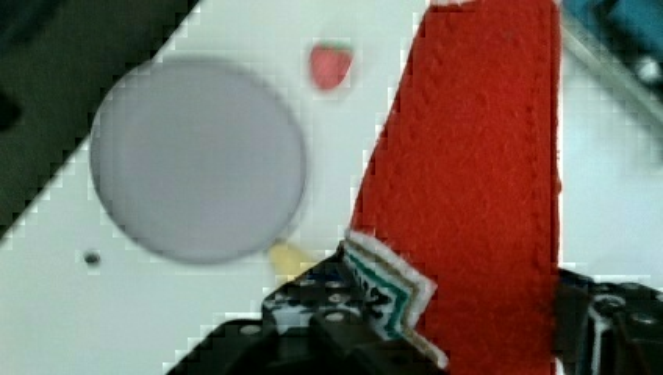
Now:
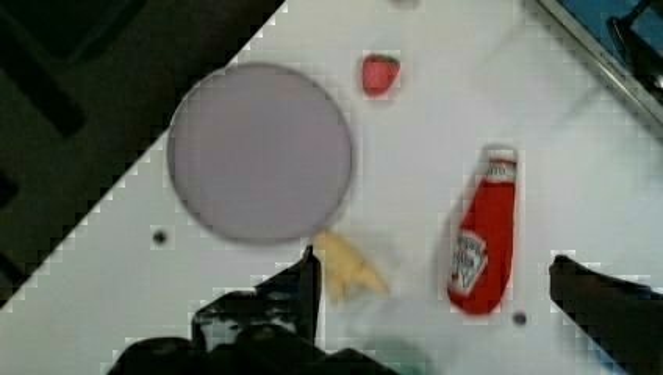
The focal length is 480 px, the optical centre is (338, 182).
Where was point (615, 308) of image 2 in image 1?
on the gripper
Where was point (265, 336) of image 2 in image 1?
on the gripper
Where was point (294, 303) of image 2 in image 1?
on the gripper
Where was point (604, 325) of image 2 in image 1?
on the gripper
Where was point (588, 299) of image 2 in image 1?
on the gripper
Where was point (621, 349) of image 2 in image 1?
on the gripper
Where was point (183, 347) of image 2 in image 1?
on the gripper
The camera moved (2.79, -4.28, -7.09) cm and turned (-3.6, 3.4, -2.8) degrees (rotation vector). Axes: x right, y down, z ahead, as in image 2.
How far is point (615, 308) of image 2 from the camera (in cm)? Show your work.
Same point in image 1: it moves with the camera, so can't triangulate
Depth ~ 13.2 cm
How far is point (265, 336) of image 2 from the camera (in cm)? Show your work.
Same point in image 1: it moves with the camera, so can't triangulate
Depth ~ 9.9 cm
